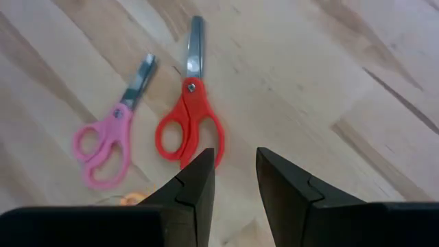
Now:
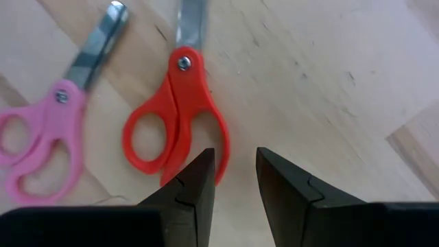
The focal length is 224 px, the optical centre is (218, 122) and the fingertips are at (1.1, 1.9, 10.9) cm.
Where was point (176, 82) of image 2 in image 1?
[187, 100]
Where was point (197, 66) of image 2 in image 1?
[200, 88]
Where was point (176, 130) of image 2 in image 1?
[189, 131]
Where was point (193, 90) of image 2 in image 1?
[198, 104]
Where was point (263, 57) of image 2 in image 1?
[242, 79]
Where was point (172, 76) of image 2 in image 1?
[184, 96]
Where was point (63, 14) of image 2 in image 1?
[118, 64]
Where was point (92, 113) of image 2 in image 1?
[136, 123]
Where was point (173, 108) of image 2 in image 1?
[186, 117]
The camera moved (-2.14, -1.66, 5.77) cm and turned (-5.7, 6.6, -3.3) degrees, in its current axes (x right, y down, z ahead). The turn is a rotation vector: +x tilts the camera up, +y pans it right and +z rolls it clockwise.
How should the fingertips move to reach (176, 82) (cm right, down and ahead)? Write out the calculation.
In image 1: (187, 100)
Lens distortion: small, but the parallax is too slight for a reliable depth
Depth ≈ 11.0 cm
Right of the camera = (x − centre x) × depth / focal length = (176 − 218) × 11.0 / 224 = -2.1 cm
Down from the camera = (y − centre y) × depth / focal length = (82 − 122) × 11.0 / 224 = -2.0 cm
From the fingertips = (right, down, depth) − fingertips = (-2.1, -2.0, 11.0) − (1.1, 1.9, 10.9) = (-3.2, -3.9, 0.1) cm
If I closed now, would that point be between the fingertips? no
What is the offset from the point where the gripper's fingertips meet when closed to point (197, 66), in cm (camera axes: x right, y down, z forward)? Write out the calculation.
In image 1: (200, 88)
Lens distortion: small
With the camera's turn undone = (200, 88) rotated by (5.7, -6.6, 3.3) degrees = (176, 62)
Disparity in x = 176 − 197 = -21 px
Pixels from centre = 176 − 218 = -42 px
Depth = (focal length × move right − pixels from centre × move ahead) / disparity = (224 × (-2.14) − (-42) × 5.77) / (-21) = (-479.36 − (-242.34)) / (-21) = -237.02 / (-21) = 11.3 cm
Right of the camera = (x − centre x) × depth / focal length = (197 − 218) × 11.3 / 224 = -1.1 cm
Down from the camera = (y − centre y) × depth / focal length = (66 − 122) × 11.3 / 224 = -2.8 cm
From the fingertips = (right, down, depth) − fingertips = (-1.1, -2.8, 11.3) − (1.1, 1.9, 10.9) = (-2.2, -4.7, 0.4) cm
If I closed now, would that point be between the fingertips? no
